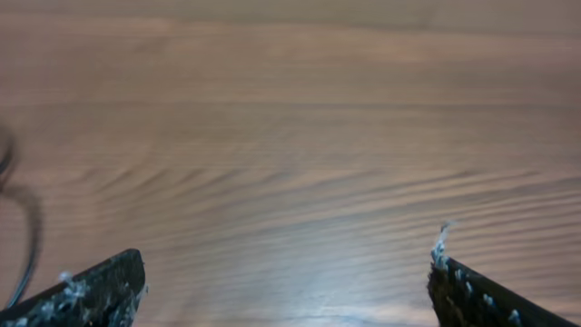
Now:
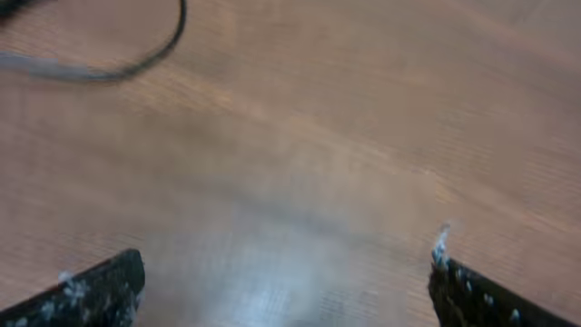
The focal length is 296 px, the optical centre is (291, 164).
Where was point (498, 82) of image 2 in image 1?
[400, 138]
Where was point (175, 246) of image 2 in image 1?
out of view
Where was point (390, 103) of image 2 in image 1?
[270, 241]
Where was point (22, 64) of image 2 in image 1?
out of view
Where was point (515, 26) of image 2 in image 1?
[417, 43]
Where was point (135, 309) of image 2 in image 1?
on the gripper
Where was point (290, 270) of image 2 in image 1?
out of view
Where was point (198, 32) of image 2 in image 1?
[55, 255]
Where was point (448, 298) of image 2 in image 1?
on the gripper
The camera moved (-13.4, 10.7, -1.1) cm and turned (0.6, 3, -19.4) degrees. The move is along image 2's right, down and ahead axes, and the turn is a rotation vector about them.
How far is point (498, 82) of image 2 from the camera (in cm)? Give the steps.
Same point in image 1: (400, 138)
Lens distortion: small
Corrected for the turn = (400, 138) rotated by (-0.6, -3, 19.4) degrees = (385, 176)
Shift in x = 385 - 498 = -113 px
Pixels from centre = 385 - 291 = 94 px
Depth = (focal length · move right - pixels from centre · move ahead) / shift = (296 · (-13.4) - 94 · (-1.1)) / (-113) = (-3966.4 - (-103.4)) / (-113) = -3863 / (-113) = 34.2 cm
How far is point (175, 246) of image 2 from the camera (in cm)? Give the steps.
Same point in image 1: out of view, so can't triangulate
Estimated depth ≈ 14.1 cm
